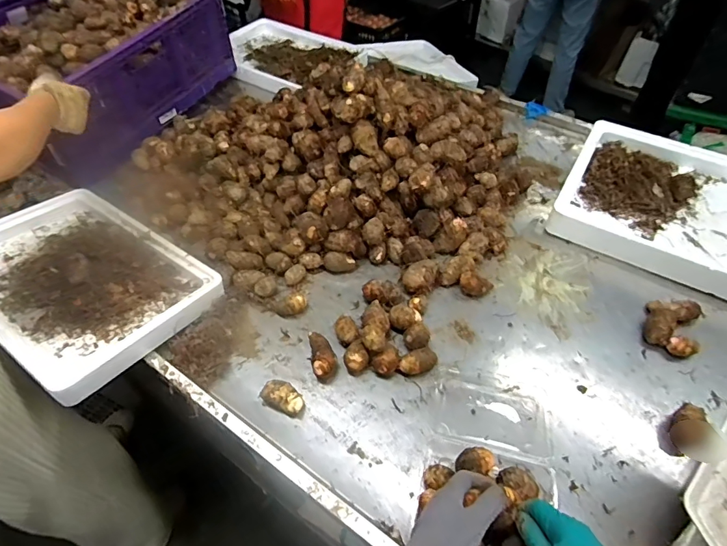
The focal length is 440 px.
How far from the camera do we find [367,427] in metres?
0.665

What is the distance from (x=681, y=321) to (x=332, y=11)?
5.467 ft

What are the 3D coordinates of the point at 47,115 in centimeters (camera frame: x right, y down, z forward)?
(-53.8, -26.8, 76.8)

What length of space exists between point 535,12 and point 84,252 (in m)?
2.523

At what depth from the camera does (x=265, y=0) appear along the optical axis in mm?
1872

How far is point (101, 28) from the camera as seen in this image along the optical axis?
108.7 cm

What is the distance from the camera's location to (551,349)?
2.465 ft

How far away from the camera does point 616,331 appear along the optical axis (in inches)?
30.42

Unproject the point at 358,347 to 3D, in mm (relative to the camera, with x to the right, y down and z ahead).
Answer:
(-8, 119, 708)

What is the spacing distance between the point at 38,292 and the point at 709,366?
112.2 cm

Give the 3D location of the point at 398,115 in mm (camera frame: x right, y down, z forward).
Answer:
(73, -321, 914)

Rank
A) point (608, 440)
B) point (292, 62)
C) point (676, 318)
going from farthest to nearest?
point (292, 62) → point (676, 318) → point (608, 440)

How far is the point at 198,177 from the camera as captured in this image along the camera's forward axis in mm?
1032

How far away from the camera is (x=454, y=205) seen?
0.922 metres

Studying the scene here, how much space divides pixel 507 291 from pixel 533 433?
0.909 ft

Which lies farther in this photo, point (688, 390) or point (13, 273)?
point (13, 273)

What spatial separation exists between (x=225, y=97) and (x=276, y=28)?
1.388 feet

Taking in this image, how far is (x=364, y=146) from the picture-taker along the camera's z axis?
87.1 centimetres

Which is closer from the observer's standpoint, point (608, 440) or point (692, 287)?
point (608, 440)

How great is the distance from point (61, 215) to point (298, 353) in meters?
0.607

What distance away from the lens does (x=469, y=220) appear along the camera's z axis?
3.048 feet

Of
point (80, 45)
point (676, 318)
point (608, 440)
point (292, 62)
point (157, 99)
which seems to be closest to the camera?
point (608, 440)

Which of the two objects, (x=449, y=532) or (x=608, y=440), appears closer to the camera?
(x=449, y=532)
